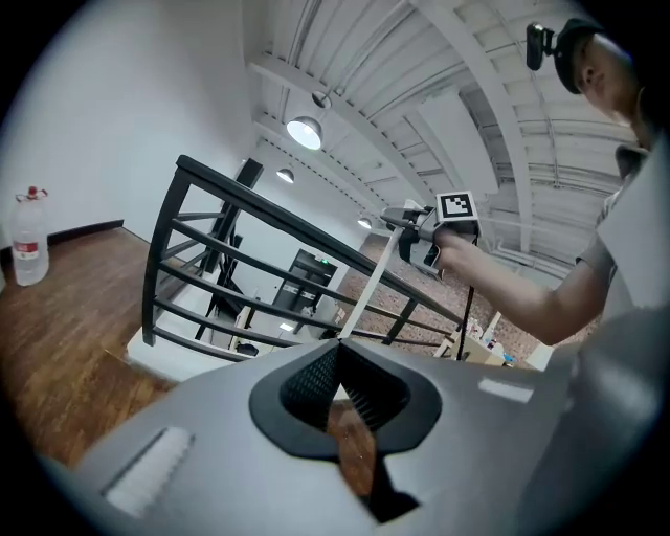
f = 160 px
checking depth order, pixel x=450, y=304 or pixel x=437, y=173 nearer the camera?
(A) pixel x=437, y=173
(B) pixel x=450, y=304
Answer: (A) pixel x=437, y=173
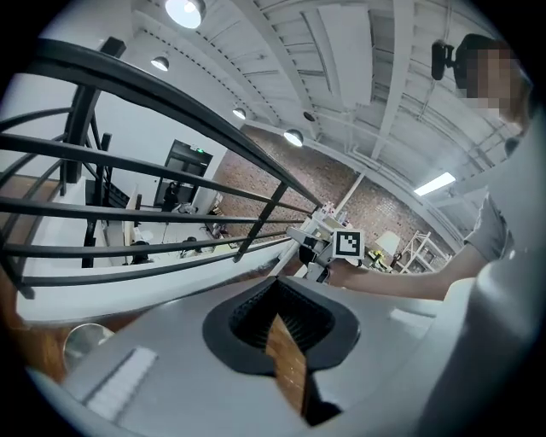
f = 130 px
checking depth order, pixel x=206, y=152 or pixel x=168, y=239 nearer the camera?
(A) pixel x=168, y=239
(B) pixel x=206, y=152
Answer: (A) pixel x=168, y=239
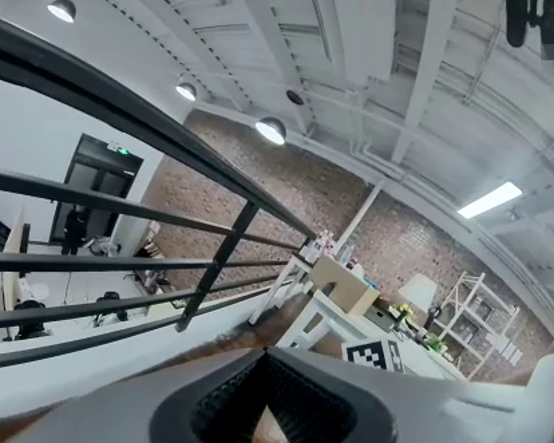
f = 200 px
checking depth order, pixel x=404, y=245 or pixel x=185, y=80 nearer the camera?
(A) pixel x=404, y=245
(B) pixel x=185, y=80
Answer: (A) pixel x=404, y=245
